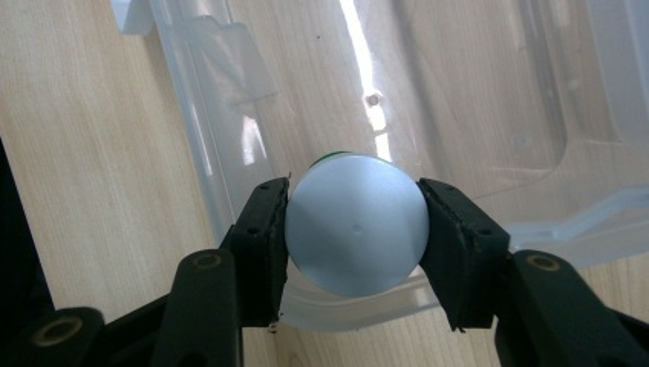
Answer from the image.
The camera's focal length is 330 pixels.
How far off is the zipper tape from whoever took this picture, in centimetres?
The camera can't see the zipper tape from here.
When you look at this picture and think about how far things are from the camera, which would you say is nearer, the spot at (26,230) or the spot at (161,243)?
the spot at (161,243)
